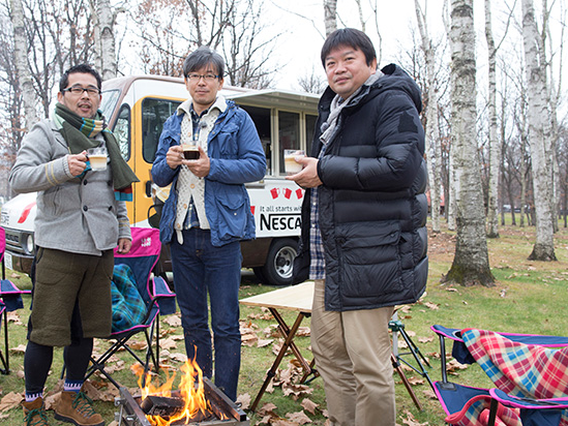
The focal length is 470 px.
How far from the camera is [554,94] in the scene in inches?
919

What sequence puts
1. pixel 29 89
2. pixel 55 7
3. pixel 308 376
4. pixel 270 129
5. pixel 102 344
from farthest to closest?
pixel 55 7 > pixel 29 89 > pixel 270 129 > pixel 102 344 > pixel 308 376

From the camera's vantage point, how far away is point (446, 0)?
16.9 meters

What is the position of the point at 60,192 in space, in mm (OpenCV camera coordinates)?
(-1141, -103, 2332)

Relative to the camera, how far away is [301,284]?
3385 millimetres

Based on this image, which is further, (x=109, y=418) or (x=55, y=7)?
(x=55, y=7)

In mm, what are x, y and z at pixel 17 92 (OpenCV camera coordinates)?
(-14695, -6646, 24960)

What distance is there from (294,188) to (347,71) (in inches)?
189

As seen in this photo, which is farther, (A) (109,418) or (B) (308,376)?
(B) (308,376)

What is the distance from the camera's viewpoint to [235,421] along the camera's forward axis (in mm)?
1860

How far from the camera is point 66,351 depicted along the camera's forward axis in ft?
8.48

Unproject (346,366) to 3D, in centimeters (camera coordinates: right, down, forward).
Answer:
(28, 70, 219)

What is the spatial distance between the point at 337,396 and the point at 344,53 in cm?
152

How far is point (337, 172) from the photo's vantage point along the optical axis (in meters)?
1.93

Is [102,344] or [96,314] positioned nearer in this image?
[96,314]

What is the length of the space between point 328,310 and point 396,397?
1425 mm

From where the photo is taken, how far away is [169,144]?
8.68ft

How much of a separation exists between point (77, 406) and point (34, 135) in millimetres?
1518

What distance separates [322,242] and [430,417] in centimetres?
150

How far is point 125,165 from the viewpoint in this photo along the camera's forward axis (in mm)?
2556

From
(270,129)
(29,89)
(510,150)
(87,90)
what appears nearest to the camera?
(87,90)

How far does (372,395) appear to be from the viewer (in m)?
1.96

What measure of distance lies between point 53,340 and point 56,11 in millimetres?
16760
